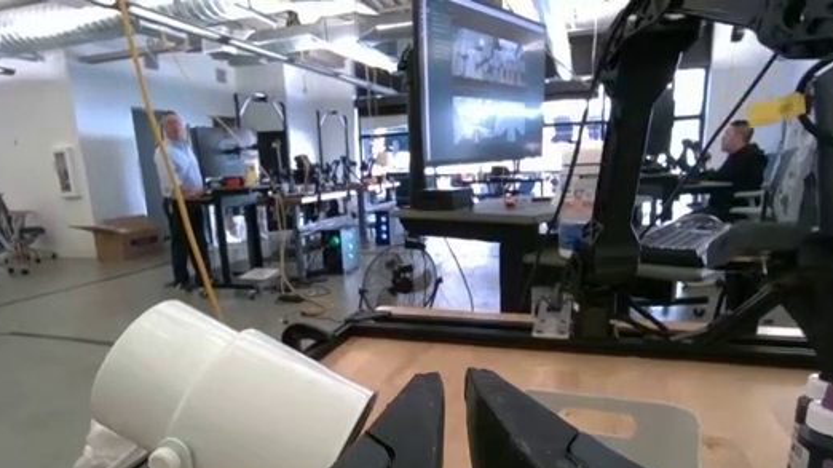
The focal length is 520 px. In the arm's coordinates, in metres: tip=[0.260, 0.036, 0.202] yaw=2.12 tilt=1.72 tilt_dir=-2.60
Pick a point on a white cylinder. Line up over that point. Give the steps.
White cylinder: at (230, 400)
Going straight down, the gripper lands: below the picture
Offset right in the picture: about -0.110 m
Offset up in the picture: about 0.171 m
Picture right, in the arm's axes = (cos(yaw), sin(yaw)) = (cos(2.12), sin(2.12)) = (-0.522, 0.853)
Picture up, in the arm's axes = (-sin(yaw), cos(yaw)) = (-0.853, -0.522)
Move = offset right * picture right + offset up * picture up = -0.110 * (-0.522, 0.853) + 0.171 * (-0.853, -0.522) = (-0.088, -0.183) m
Goal = tip + move = (0.260, 0.036) + (-0.088, -0.183) = (0.172, -0.147) m
Length of the move = sqrt((-0.088)^2 + (-0.183)^2) = 0.203 m
Already lined up (within 0.02 m)? 0.203 >= 0.02, so no
